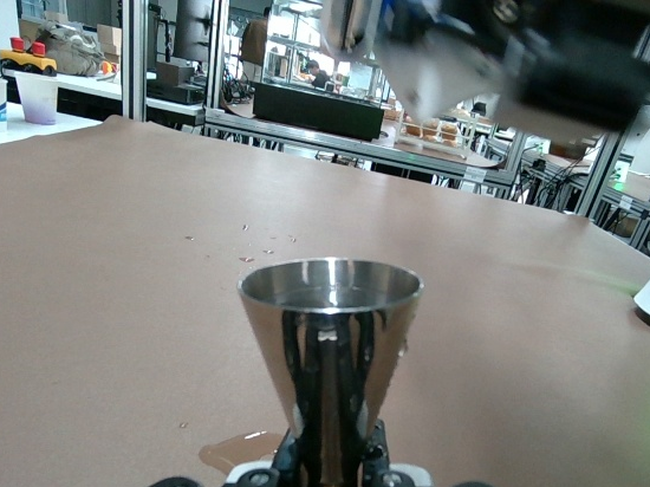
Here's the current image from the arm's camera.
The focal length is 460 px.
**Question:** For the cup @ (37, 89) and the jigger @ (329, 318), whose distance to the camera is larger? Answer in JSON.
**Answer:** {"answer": "cup"}

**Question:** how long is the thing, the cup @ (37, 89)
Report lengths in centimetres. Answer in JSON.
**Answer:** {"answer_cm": 9.4}

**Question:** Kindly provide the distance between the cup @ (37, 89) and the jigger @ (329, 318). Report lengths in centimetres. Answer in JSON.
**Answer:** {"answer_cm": 112.9}

